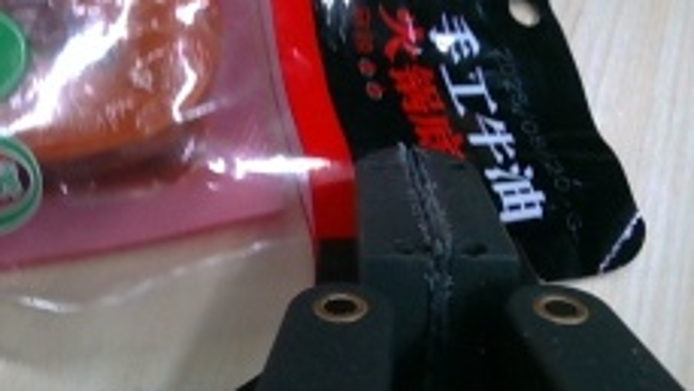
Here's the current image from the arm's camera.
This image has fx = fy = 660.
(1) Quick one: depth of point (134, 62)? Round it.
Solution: The depth is 0.10 meters.
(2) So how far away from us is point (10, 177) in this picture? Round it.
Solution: The depth is 0.10 meters.
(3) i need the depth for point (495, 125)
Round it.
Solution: Point (495, 125) sits about 0.12 meters away.
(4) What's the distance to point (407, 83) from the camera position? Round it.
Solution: It's roughly 0.12 meters from the lens.
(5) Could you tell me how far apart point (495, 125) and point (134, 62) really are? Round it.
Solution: Close to 0.06 meters.
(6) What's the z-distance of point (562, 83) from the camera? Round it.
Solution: 0.13 meters, roughly.
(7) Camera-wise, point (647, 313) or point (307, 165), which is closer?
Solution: Point (307, 165) is nearer.
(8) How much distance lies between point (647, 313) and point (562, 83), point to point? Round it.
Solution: Just about 0.05 meters.
